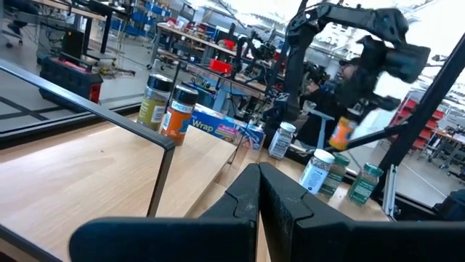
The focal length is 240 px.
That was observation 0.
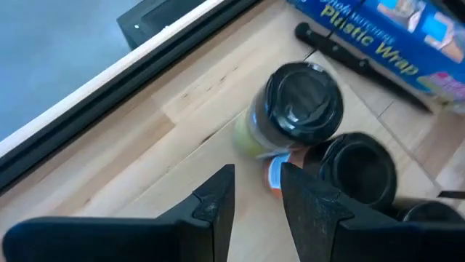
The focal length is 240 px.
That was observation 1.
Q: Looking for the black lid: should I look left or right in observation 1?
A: right
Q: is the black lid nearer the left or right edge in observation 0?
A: left
